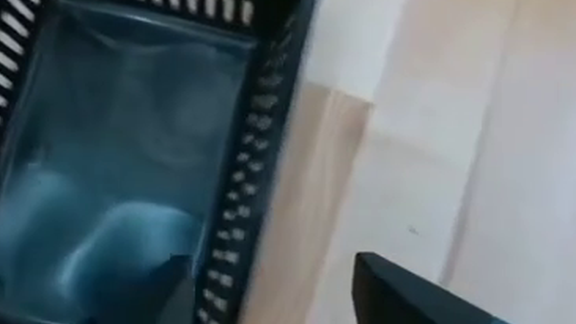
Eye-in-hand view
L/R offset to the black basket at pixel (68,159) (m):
left by 0.070
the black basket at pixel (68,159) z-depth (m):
0.194
